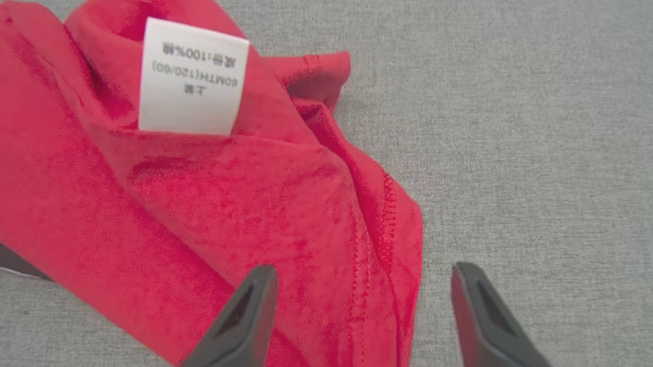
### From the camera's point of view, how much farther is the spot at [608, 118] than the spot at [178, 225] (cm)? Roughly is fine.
I'd say 5 cm.

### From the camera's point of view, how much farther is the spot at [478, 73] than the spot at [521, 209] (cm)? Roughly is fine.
I'd say 3 cm.

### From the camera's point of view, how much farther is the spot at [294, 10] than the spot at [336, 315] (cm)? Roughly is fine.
I'd say 9 cm.

